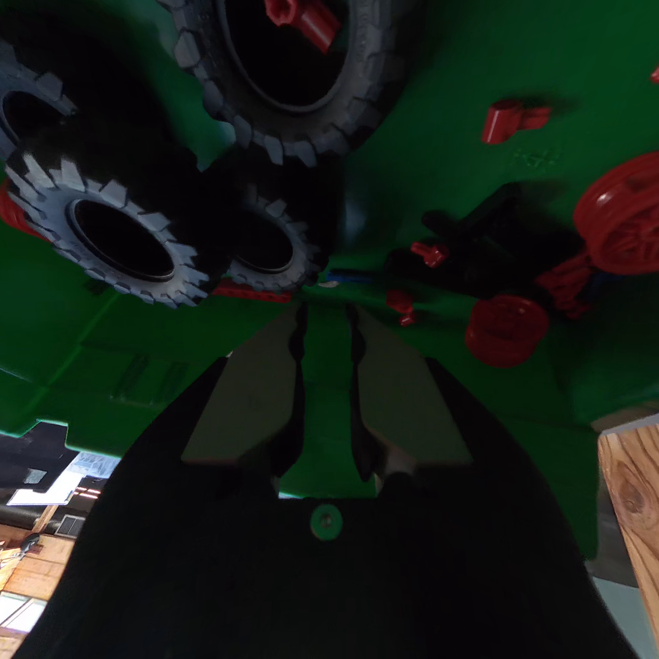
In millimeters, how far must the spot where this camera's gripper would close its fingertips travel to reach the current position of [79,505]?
6831

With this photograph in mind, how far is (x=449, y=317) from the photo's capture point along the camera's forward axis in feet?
0.51

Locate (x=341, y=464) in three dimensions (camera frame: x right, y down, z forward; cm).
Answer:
(0.5, 6.1, 12.4)

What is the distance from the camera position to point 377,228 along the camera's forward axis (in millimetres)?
119

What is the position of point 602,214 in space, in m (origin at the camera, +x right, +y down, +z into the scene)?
(0.086, -0.036, 0.087)

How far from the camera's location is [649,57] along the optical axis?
0.220 feet

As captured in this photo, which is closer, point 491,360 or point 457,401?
point 457,401

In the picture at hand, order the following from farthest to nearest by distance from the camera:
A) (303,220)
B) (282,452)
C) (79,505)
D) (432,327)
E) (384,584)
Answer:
(79,505)
(432,327)
(303,220)
(282,452)
(384,584)

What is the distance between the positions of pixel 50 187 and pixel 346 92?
0.244ft

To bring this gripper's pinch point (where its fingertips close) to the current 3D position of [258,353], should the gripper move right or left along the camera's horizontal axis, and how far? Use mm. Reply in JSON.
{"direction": "left", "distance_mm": 25}

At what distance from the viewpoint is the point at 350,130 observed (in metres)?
0.07

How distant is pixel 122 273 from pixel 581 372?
0.20 meters

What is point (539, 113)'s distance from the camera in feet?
0.25

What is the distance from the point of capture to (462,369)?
14.7 cm

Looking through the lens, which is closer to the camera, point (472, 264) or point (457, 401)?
point (457, 401)

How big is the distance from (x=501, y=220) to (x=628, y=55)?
4.4cm

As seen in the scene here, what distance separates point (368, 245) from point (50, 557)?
7.14 metres

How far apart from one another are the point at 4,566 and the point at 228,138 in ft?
23.38

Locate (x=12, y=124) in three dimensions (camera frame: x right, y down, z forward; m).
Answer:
(-0.101, -0.065, 0.088)

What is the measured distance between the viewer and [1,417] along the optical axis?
5.17 inches

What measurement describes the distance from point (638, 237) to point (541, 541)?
0.314 feet

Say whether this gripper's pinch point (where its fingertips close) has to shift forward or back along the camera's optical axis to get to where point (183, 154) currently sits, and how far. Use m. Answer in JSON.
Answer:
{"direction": "back", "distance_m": 0.075}

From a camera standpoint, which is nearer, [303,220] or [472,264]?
[303,220]

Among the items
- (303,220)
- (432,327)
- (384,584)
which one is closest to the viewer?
(384,584)

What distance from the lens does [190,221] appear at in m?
0.07

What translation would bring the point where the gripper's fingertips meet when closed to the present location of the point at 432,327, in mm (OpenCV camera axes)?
(60, 14, 7)

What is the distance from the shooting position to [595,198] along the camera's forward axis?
90 millimetres
